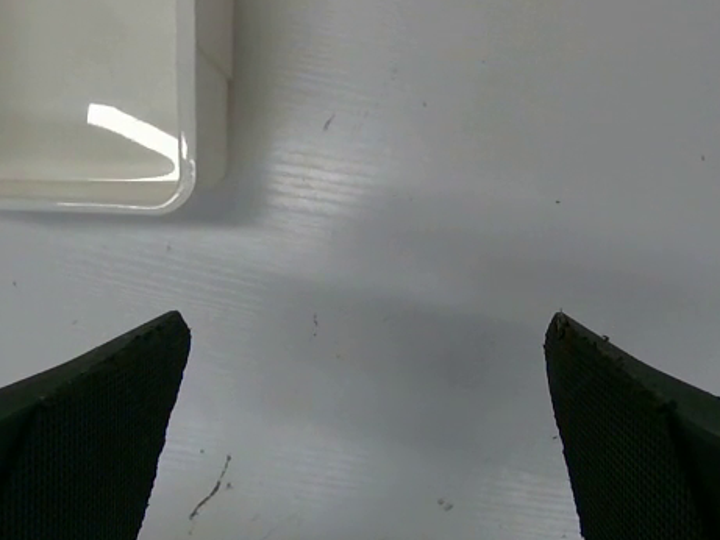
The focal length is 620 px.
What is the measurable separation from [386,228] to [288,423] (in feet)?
0.377

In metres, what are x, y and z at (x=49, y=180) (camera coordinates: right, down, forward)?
(-0.157, -0.045, 0.314)

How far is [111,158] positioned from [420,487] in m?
0.235

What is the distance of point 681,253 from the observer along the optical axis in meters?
0.319

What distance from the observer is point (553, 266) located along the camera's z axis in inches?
12.59

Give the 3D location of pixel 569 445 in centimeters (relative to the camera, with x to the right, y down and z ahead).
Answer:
(4.4, 3.7, 12.9)

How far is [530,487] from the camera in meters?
0.330

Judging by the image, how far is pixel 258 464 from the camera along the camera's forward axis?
32.9 cm

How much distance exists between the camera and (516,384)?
1.067ft

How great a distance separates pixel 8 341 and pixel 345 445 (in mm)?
183

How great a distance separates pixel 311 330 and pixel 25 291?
14.8cm

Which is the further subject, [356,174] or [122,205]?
[356,174]

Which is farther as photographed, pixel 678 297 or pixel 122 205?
pixel 678 297

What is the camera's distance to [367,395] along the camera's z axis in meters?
0.326

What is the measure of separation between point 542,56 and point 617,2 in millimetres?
49

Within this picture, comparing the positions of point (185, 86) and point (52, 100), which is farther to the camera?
point (52, 100)

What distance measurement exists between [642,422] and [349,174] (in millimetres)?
241

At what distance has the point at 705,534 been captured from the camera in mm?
73

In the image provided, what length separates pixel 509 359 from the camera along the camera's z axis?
1.063 ft

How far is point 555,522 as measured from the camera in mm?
332

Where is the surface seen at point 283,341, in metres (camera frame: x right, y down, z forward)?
(-0.040, 0.037, 0.324)
